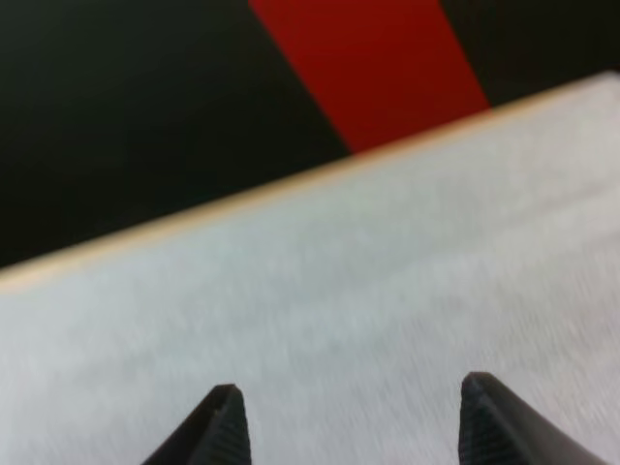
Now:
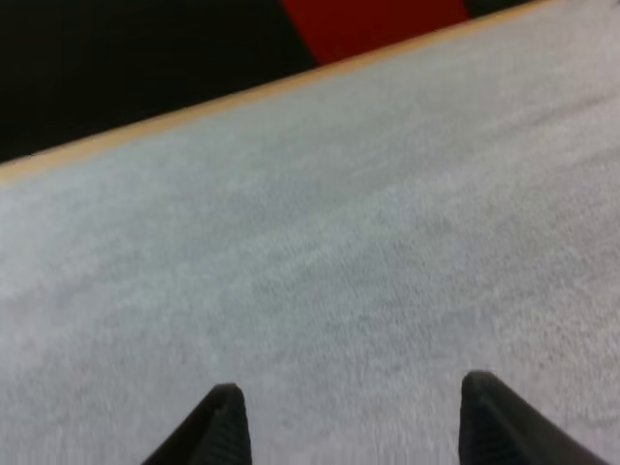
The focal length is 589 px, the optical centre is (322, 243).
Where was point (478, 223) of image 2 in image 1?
[487, 301]
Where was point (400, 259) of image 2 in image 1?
[417, 333]
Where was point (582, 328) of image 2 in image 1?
[577, 396]
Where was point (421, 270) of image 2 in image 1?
[436, 343]
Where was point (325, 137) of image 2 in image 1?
[354, 223]
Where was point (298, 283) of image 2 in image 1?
[328, 354]
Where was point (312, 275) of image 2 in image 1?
[340, 347]
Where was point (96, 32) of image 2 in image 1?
[156, 132]
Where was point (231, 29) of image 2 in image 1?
[273, 125]
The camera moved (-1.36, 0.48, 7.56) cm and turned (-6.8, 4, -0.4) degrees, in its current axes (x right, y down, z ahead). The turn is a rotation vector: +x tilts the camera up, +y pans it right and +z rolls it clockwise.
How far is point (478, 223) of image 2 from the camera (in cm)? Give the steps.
Match in image 1: (487, 301)
Lens distortion: small
Without the rotation = (487, 301) rotated by (6.8, -4, 0.4) degrees = (443, 231)
Parallax in x = 443 - 478 = -35 px
Pixels from centre = 443 - 322 = 121 px
Depth = (focal length * move right - pixels from centre * move ahead) / parallax = (589 * (-1.36) - 121 * 7.56) / (-35) = (-801.04 - 914.76) / (-35) = -1715.8 / (-35) = 49.0 cm
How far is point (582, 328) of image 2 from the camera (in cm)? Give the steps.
Match in image 1: (577, 396)
Lens distortion: small
Without the rotation = (577, 396) rotated by (6.8, -4, 0.4) degrees = (524, 322)
Parallax in x = 524 - 582 = -58 px
Pixels from centre = 524 - 322 = 202 px
Depth = (focal length * move right - pixels from centre * move ahead) / parallax = (589 * (-1.36) - 202 * 7.56) / (-58) = (-801.04 - 1527.12) / (-58) = -2328.16 / (-58) = 40.1 cm
